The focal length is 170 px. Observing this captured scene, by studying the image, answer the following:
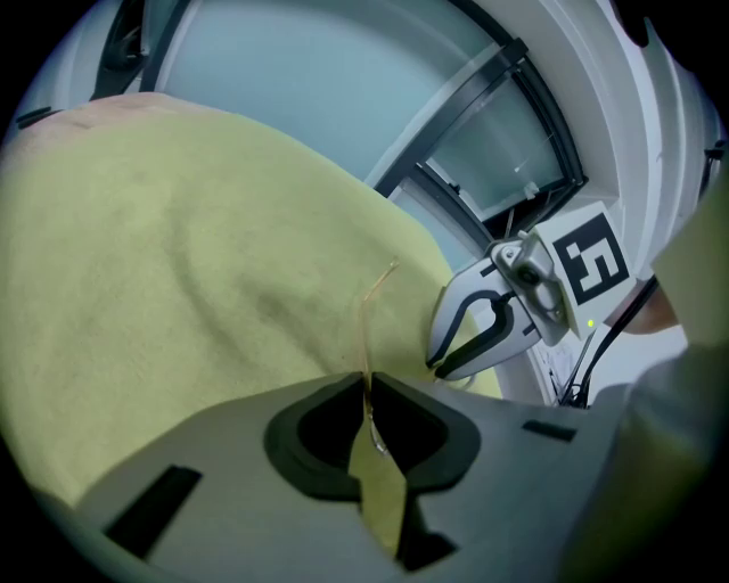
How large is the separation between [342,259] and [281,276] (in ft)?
0.245

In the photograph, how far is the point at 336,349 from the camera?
11.4cm

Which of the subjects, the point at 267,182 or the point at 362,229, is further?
the point at 362,229

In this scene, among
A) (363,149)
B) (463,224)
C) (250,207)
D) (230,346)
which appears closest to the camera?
(230,346)

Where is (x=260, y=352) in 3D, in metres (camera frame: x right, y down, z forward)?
(-0.056, 0.034, 0.082)

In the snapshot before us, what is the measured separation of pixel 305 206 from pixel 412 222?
0.455 metres

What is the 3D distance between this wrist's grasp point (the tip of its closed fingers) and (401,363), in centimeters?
4.2

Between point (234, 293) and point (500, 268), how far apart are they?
0.609 feet

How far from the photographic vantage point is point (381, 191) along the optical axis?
2.428 feet

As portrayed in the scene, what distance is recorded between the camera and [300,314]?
4.40 inches

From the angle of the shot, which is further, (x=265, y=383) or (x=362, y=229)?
(x=362, y=229)

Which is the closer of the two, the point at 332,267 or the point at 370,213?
the point at 332,267

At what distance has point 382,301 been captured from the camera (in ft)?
0.585

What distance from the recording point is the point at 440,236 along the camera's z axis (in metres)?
0.994

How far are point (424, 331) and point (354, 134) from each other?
0.866m

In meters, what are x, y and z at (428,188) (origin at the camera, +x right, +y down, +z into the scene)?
(0.328, -0.503, 0.747)

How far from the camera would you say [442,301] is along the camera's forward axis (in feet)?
0.413

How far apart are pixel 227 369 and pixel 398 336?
0.138 meters

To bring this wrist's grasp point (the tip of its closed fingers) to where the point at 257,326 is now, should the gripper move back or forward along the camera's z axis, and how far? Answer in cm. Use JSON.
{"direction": "back", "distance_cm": 2.0}

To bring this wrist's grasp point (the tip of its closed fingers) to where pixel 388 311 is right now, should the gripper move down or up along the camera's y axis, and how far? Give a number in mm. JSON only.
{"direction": "up", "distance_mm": 31}

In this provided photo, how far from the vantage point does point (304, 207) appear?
0.197m

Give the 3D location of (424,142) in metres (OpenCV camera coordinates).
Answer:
(0.256, -0.613, 0.561)

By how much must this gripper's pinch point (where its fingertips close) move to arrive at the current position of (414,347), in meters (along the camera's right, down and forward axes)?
(0.044, 0.005, 0.054)

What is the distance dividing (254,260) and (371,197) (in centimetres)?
41.6

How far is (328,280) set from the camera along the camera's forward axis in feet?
0.487

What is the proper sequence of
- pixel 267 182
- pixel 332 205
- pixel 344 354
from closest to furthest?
pixel 344 354
pixel 267 182
pixel 332 205

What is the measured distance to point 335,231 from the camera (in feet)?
0.677
